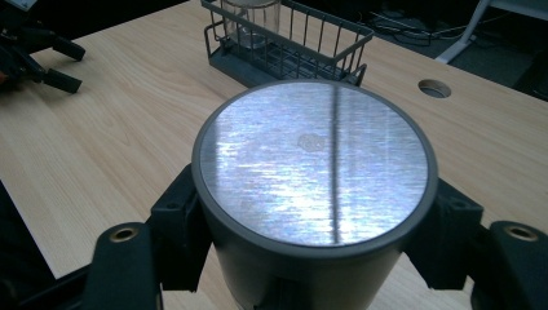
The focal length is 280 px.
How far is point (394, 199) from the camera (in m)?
0.062
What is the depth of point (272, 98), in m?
0.085
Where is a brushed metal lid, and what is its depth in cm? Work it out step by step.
Pixel: (313, 156)
Edges: (193, 164), (434, 164)
Size in the image = 434 - 193 = 241 px
True size: about 6.0 cm
Depth = focal length * true size / size in the image = 280 * 6.0 / 241 = 7.0 cm
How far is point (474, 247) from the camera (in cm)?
6.6
